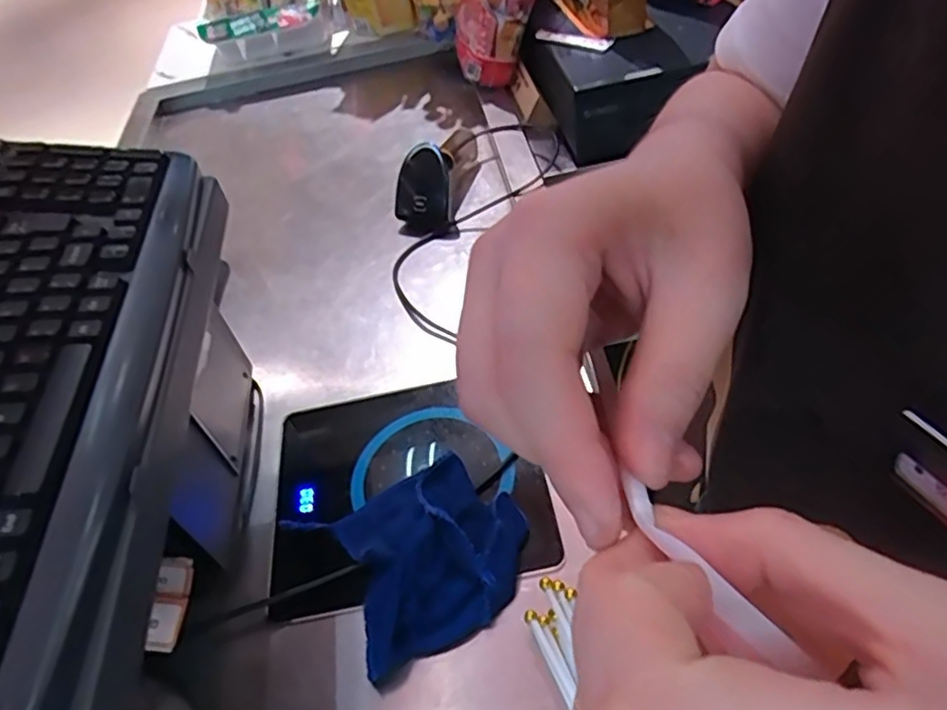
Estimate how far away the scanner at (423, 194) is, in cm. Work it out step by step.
Endpoints: (424, 142), (423, 235)
True span ≈ 11.0 cm
Apparent span = sqrt((424 - 423)^2 + (235 - 142)^2) = 93 px
Focal length ≈ 650 px
Distance = focal length * true span / apparent span = 650 * 11.0 / 93 = 76.9 cm
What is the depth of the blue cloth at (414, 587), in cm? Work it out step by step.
Endpoints: (363, 615), (527, 522)
True span ≈ 14.1 cm
Apparent span = sqrt((527 - 363)^2 + (615 - 522)^2) = 189 px
Distance = focal length * true span / apparent span = 650 * 14.1 / 189 = 48.5 cm
